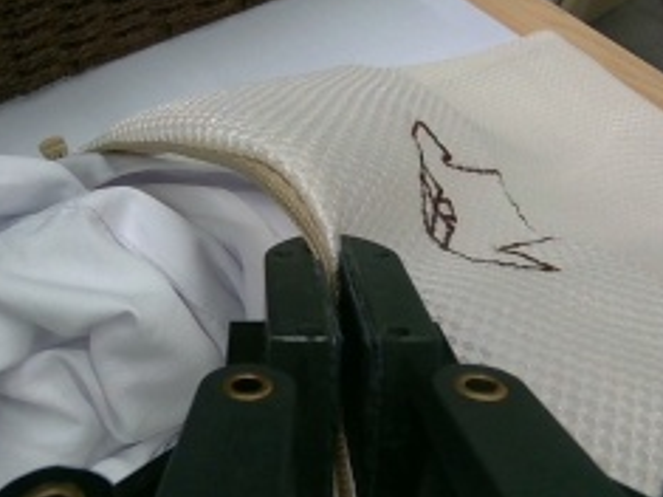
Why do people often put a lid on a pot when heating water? A lid keeps the heat in, so the water boils faster.
Is the small dark line drawing at column 464, row 199 out past 7.6 inches from the camera? Yes.
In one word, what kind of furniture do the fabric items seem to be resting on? Table
Pixel column 639, row 32 — depth? No need to be exact. Write numbers in words. Sixty-one inches.
Pixel column 311, row 391 is how far from the camera? No need to be exact. Write numbers in words. Three inches.
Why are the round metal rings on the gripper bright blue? The rings on the gripper are not blue; they are a brassy gold colour.
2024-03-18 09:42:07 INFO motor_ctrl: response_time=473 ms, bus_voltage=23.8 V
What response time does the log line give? 473 ms
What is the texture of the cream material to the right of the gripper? It has a fine mesh texture, like a woven net.
